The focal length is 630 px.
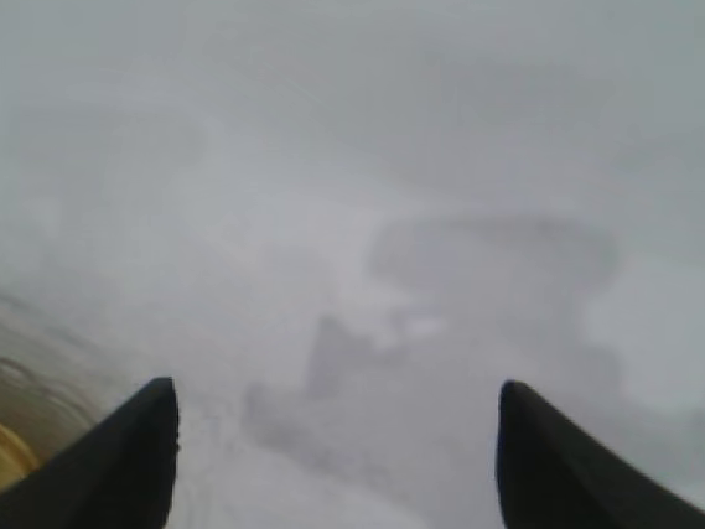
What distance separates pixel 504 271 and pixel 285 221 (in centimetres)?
8.8

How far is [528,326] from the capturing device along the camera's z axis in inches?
9.12

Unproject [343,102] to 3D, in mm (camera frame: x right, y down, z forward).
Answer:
(-4, -66, 259)

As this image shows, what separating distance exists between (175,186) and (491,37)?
0.142 m

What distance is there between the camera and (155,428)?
0.343 ft

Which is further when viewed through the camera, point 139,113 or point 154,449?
point 139,113

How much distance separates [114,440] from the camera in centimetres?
9.4

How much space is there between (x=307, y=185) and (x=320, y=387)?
81mm

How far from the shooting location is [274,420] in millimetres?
247

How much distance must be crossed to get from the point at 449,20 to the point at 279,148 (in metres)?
0.085

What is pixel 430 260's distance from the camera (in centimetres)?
24.2

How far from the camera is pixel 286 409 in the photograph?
0.246 meters

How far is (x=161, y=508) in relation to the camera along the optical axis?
4.35 inches

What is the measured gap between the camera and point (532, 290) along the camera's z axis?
233 mm

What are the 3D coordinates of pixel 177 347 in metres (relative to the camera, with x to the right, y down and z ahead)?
(-0.071, 0.034, 0.259)

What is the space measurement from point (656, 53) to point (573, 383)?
0.407ft

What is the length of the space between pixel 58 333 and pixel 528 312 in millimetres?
193

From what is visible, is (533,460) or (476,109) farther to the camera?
(476,109)

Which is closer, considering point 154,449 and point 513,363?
point 154,449

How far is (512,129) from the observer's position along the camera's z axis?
24.3 cm

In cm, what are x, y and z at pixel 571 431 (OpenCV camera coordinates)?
(3.4, 2.6, 10.1)
